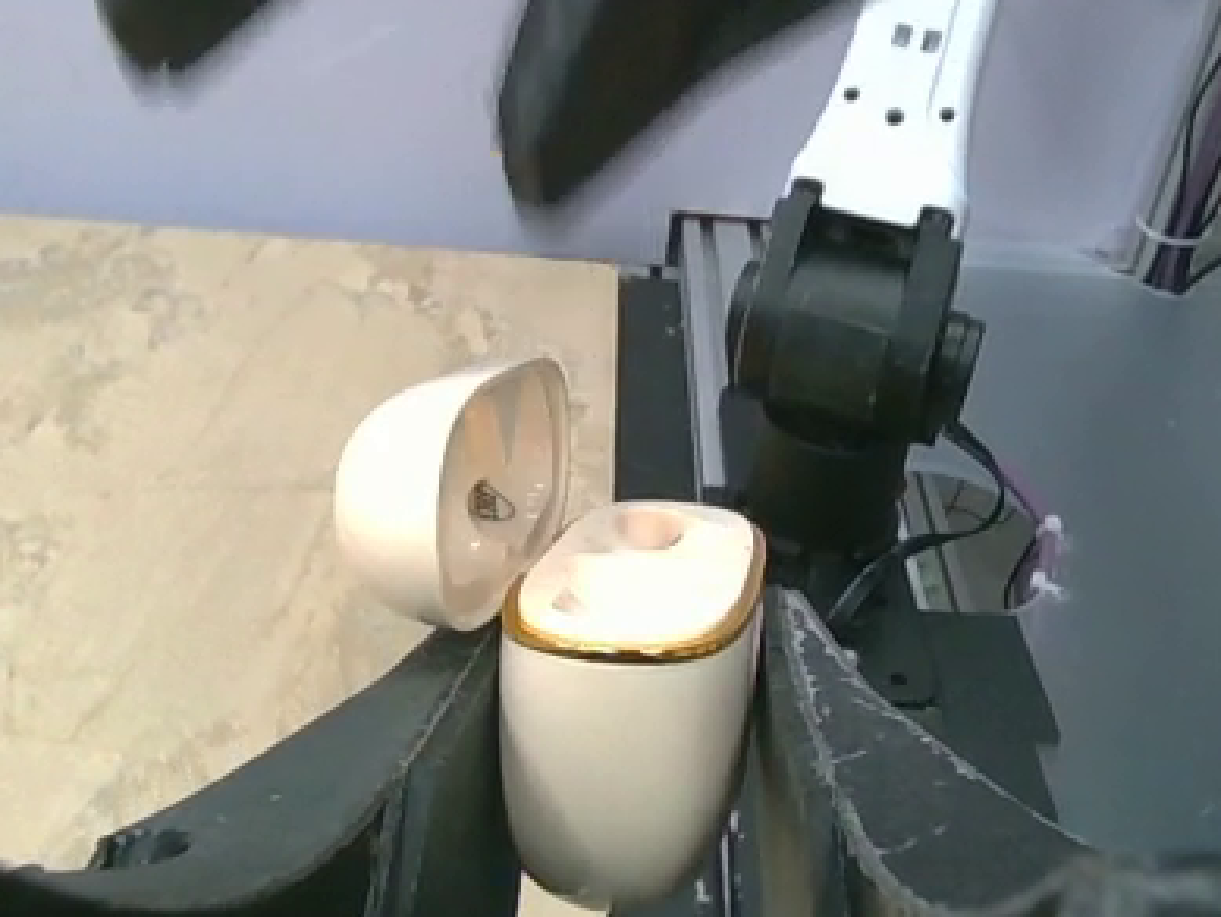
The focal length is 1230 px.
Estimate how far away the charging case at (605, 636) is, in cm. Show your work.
True span ≈ 4.9 cm
Edge pixels: (455, 375), (718, 833)
Span in the image = sqrt((718 - 455)^2 + (833 - 375)^2) = 528 px
Depth = focal length * true span / span in the image = 1230 * 4.9 / 528 = 11.4 cm
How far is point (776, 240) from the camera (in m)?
0.424
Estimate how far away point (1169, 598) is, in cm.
51.6
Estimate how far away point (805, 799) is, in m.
0.087
